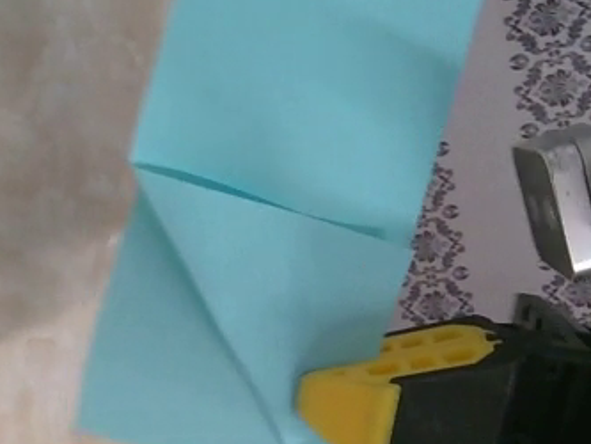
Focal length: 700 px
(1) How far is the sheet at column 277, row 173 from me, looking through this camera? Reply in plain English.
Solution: The camera is separated from the sheet at column 277, row 173 by 22.8cm.
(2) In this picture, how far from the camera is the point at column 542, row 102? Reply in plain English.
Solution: The depth of the point at column 542, row 102 is 64.3cm.
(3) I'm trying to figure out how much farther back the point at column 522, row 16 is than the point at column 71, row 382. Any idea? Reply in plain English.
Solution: Compared with the point at column 71, row 382, the point at column 522, row 16 is farther from the lens by 32.1cm.
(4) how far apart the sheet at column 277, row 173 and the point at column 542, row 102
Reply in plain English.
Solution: The actual distance between the sheet at column 277, row 173 and the point at column 542, row 102 is close to 47.5cm.
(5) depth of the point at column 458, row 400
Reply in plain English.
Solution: The estimated depth of the point at column 458, row 400 from the camera is 20.8cm.
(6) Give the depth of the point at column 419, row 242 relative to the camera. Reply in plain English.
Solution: The camera's distance to the point at column 419, row 242 comes out to 69.6cm.
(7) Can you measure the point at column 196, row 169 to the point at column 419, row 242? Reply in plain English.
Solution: The real-world distance between the point at column 196, row 169 and the point at column 419, row 242 is approximately 49.5cm.
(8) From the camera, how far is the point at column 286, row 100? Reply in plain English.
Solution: Measured from the camera, the point at column 286, row 100 is 22.8cm away.
